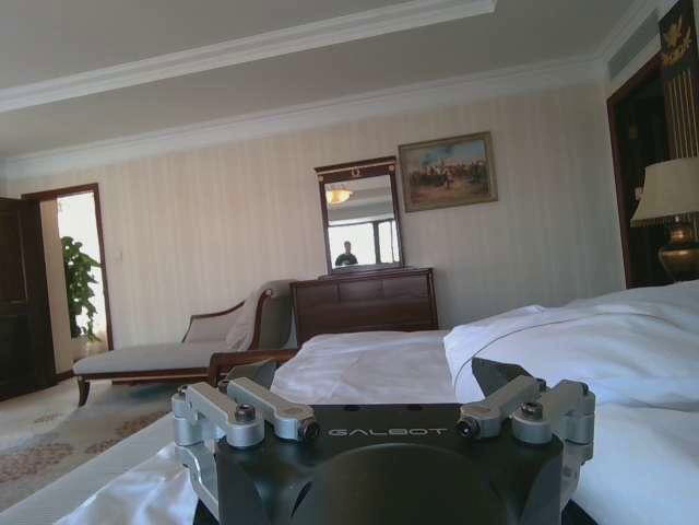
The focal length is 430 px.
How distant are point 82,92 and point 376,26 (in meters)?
2.258

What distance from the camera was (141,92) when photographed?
333.7 cm

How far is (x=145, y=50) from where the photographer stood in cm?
298.0

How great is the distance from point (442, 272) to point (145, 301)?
2911 mm

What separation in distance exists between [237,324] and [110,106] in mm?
2075

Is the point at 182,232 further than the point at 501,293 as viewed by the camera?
Yes

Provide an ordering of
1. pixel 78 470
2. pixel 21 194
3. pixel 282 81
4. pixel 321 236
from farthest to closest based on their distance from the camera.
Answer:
1. pixel 21 194
2. pixel 321 236
3. pixel 282 81
4. pixel 78 470

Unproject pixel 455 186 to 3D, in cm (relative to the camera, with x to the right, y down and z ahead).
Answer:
(91.0, -70.6, 374.1)

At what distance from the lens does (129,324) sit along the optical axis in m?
4.314

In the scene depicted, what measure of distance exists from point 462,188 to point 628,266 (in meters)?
1.445

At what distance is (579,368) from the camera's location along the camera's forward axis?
50.2 cm

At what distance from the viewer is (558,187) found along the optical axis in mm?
3601

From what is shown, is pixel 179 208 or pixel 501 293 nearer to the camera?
pixel 501 293

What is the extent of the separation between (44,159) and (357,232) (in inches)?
134.79

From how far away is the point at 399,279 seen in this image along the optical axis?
11.031 feet

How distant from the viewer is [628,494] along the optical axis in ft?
1.241

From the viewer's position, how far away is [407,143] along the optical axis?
3.808 metres

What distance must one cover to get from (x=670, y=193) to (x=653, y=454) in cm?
236.8

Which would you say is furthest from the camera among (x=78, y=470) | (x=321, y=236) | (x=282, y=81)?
(x=321, y=236)

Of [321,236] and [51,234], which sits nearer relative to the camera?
[321,236]

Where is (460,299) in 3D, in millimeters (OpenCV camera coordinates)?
(949, 272, 3747)

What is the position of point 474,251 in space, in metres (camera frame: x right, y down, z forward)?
(1.067, -0.145, 3.726)

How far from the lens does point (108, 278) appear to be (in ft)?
14.275
